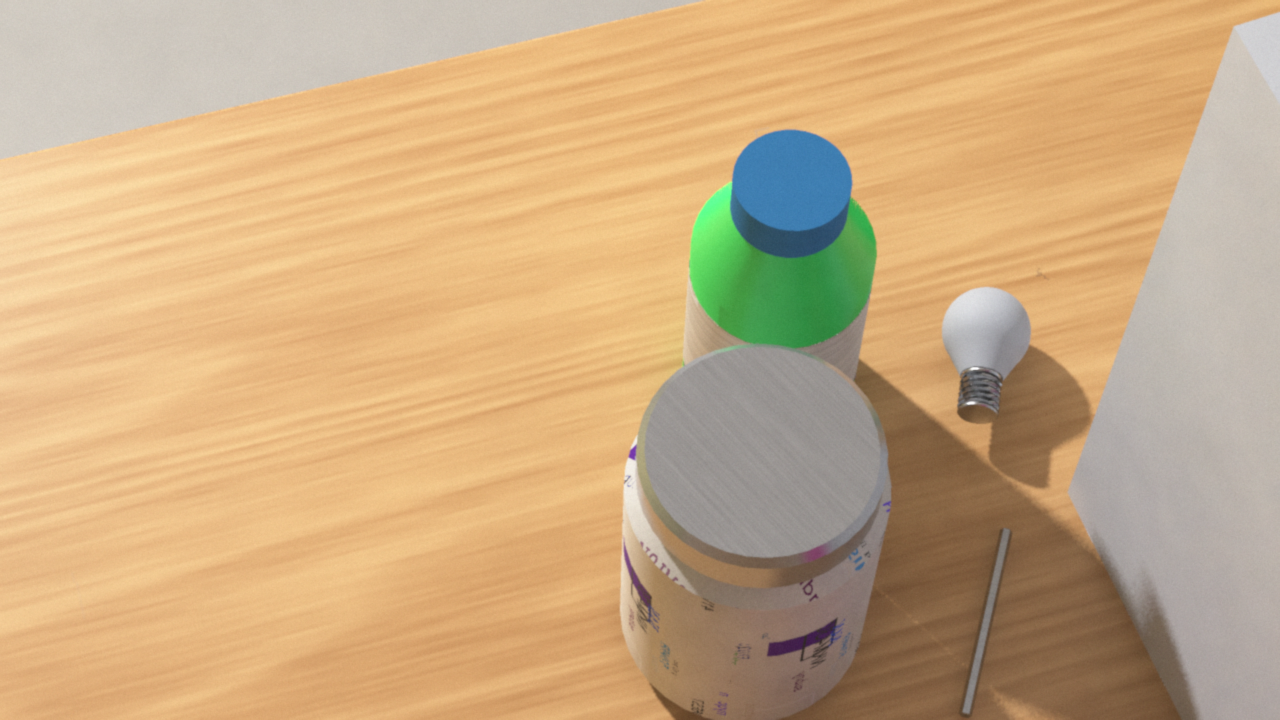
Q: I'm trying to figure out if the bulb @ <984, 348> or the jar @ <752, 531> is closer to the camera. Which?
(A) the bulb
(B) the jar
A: (B)
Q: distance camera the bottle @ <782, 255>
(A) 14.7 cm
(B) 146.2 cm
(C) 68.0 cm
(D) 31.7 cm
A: (C)
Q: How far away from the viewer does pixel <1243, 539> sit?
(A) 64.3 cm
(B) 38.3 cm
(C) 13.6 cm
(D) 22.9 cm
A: (A)
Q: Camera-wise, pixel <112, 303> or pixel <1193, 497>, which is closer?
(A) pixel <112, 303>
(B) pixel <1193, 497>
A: (B)
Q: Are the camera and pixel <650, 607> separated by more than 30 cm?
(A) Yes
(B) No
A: (A)
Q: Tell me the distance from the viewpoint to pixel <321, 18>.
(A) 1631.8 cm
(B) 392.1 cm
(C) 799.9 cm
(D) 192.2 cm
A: (D)
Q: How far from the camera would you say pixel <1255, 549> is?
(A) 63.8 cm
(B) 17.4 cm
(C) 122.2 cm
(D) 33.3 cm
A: (A)
